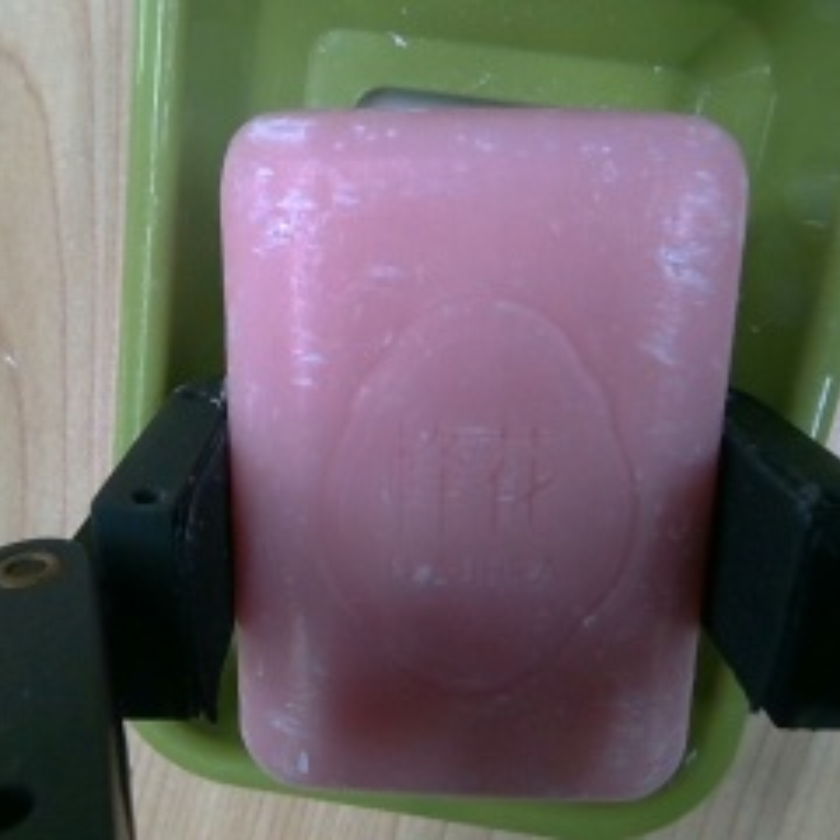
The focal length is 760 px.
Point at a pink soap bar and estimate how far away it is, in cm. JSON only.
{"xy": [484, 253], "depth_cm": 7.0}
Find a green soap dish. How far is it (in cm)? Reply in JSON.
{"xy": [803, 71], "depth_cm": 10.0}
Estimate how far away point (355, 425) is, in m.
0.073
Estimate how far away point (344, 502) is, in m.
0.075
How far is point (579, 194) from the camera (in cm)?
6.8
